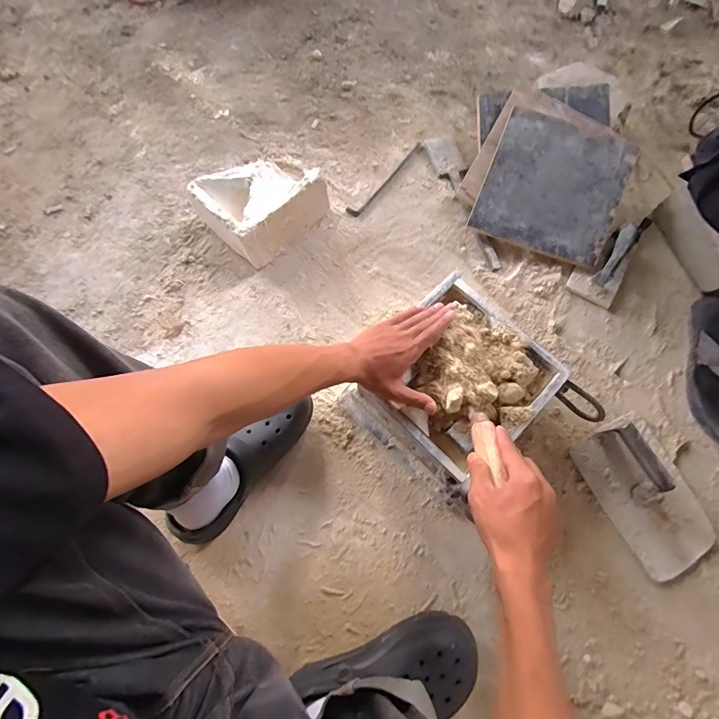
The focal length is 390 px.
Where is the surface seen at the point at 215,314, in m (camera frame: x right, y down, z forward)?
(-0.266, -0.083, 0.717)

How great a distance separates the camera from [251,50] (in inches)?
37.06

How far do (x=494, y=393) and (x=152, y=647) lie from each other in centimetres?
45.2

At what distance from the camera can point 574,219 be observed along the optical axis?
0.729m

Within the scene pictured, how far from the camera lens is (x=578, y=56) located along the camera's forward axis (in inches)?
36.97

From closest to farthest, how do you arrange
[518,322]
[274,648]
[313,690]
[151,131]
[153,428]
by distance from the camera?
[153,428]
[313,690]
[274,648]
[518,322]
[151,131]

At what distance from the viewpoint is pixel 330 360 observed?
427mm

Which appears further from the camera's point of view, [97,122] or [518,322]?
[97,122]

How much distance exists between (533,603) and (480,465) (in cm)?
13.5

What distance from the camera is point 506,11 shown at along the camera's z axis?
38.77 inches

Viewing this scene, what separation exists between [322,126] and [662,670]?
3.782 ft

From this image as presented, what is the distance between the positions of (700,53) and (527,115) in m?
0.636

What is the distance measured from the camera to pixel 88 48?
961 mm

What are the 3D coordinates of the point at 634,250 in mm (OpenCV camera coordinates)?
(536, -213, 759)

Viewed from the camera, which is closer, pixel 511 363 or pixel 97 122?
pixel 511 363

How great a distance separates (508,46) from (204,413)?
3.732ft

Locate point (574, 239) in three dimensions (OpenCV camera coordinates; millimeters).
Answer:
(403, -224, 729)

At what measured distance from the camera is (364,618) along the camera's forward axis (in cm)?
56.9

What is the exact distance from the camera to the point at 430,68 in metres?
0.915

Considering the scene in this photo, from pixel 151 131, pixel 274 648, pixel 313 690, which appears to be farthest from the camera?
pixel 151 131

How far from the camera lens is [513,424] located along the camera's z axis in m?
0.529

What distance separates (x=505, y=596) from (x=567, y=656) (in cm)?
38.9

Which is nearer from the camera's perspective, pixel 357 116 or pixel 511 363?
pixel 511 363
